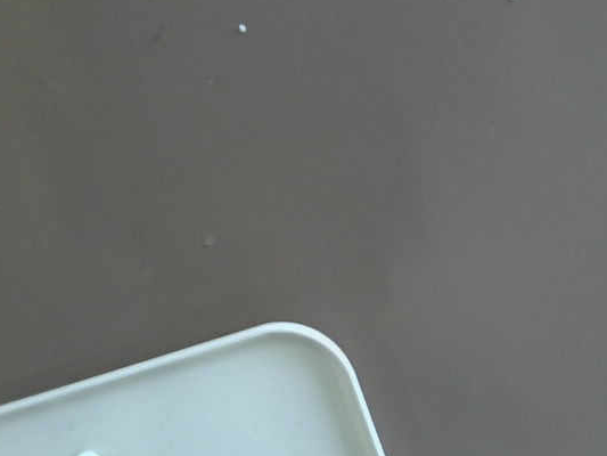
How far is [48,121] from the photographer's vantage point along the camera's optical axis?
242 millimetres

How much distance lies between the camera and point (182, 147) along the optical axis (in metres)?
0.240

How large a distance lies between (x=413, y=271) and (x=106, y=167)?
0.492 feet

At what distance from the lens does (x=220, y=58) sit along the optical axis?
0.760 ft

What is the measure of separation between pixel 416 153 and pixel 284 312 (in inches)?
3.76

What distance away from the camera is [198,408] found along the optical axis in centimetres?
25.9

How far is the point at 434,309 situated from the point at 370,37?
125mm

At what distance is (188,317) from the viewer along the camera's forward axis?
0.830 ft

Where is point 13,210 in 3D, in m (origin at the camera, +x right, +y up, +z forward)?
(-0.138, 0.008, 0.250)

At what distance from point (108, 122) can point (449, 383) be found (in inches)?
7.86

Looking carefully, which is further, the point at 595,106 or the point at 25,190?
the point at 25,190

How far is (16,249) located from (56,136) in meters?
0.059

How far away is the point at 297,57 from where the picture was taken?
0.229 metres

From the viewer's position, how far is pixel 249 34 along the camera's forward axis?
22.9 centimetres

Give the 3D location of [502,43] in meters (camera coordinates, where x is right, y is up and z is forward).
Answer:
(0.084, 0.078, 0.223)

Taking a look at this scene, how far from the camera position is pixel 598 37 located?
220 mm

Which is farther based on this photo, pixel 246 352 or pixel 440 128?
pixel 246 352

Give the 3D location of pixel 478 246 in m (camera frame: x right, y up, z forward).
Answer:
(0.079, -0.008, 0.238)

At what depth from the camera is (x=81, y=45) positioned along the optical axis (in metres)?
0.235

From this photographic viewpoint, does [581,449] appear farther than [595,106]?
Yes

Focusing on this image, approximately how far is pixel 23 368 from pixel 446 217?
0.220m
